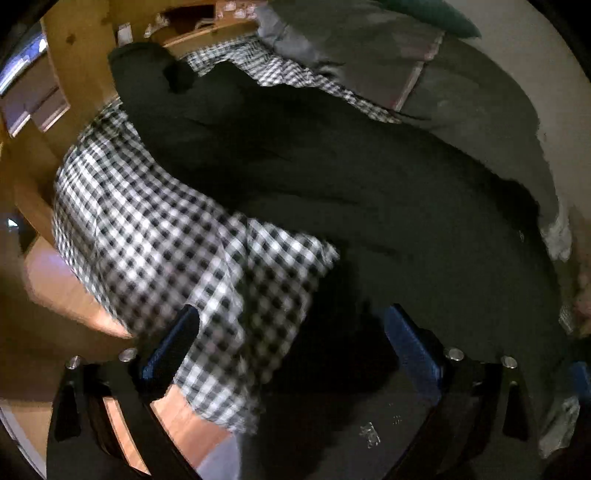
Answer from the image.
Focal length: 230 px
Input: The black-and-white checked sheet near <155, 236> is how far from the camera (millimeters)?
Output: About 166 mm
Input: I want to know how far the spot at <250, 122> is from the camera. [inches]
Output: About 7.1 in
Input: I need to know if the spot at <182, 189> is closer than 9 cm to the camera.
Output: No
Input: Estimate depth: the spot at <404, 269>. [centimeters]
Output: About 16.7 cm
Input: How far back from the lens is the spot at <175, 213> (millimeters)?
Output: About 177 mm
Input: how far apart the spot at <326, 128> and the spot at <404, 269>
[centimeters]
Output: About 15.1 cm
